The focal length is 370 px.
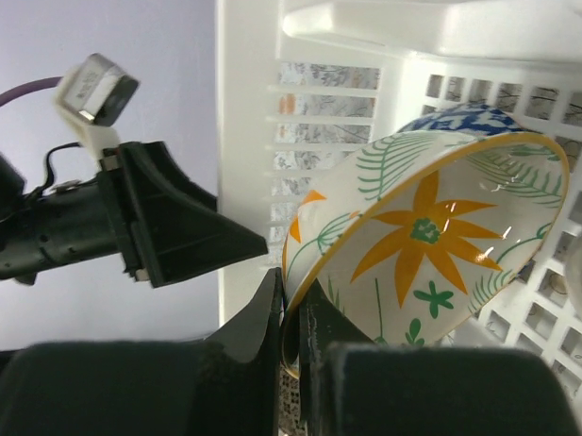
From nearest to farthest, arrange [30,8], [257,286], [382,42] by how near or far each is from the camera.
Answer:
[382,42] → [257,286] → [30,8]

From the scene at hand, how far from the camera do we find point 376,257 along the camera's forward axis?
175 millimetres

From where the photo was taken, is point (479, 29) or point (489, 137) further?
point (479, 29)

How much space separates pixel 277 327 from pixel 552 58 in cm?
14.8

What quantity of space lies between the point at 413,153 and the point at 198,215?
0.188m

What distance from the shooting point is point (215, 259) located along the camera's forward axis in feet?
0.894

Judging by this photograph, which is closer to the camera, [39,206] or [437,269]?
[437,269]

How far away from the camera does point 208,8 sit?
606 millimetres

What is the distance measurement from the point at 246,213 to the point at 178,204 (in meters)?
0.050

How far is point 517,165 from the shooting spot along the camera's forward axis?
0.147m

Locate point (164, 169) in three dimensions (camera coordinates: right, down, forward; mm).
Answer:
(-106, -41, 310)

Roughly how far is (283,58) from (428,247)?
0.151 metres

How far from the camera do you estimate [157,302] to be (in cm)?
86.2

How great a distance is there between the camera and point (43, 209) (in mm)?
271

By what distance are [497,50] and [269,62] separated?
134 millimetres

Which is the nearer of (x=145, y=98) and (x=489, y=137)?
(x=489, y=137)

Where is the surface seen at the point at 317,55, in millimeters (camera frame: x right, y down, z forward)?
(17, -107, 244)

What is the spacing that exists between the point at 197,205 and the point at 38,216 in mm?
118

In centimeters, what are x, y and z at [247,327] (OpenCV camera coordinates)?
(-1.1, 2.7, 8.9)

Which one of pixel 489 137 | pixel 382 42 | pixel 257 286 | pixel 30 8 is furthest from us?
pixel 30 8

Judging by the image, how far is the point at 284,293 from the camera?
122 millimetres

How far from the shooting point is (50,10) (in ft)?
1.782

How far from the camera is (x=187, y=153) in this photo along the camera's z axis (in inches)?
27.98
